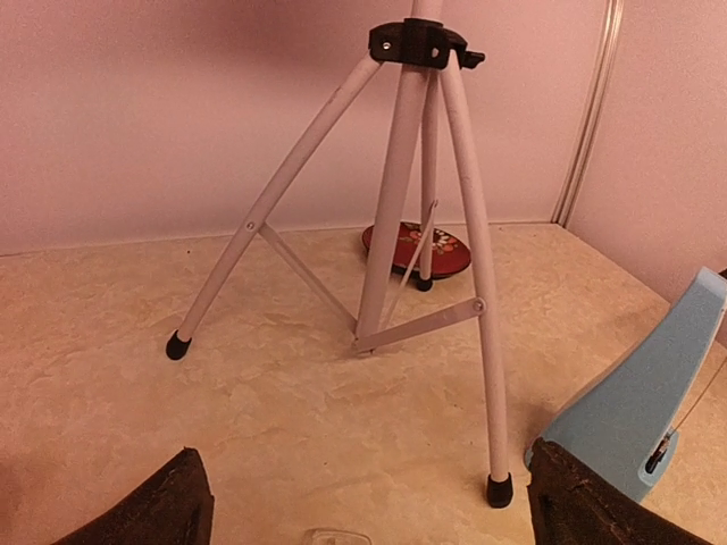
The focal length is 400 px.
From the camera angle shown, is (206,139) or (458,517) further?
(206,139)

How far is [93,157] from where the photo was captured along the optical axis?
0.435 meters

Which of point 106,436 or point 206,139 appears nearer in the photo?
point 106,436

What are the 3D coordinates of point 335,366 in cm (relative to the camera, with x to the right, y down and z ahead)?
(-2.7, 8.6, 36.5)

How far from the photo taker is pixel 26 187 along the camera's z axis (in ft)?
1.334

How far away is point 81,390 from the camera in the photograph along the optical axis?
0.913 feet

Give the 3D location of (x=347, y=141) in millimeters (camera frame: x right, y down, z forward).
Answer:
(-26, -197, 580)

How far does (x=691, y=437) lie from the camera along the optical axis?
31.3 cm

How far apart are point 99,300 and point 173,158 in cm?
21.7

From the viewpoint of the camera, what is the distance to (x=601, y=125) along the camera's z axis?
0.742 m

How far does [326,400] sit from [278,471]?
81 millimetres

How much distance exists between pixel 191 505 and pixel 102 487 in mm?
212

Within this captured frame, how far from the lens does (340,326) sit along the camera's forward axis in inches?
16.44

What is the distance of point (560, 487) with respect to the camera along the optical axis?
75 millimetres

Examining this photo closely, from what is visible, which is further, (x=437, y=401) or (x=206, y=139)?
(x=206, y=139)

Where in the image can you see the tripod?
[403,204]

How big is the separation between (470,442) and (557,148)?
2.252ft

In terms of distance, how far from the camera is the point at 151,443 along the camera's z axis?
255mm
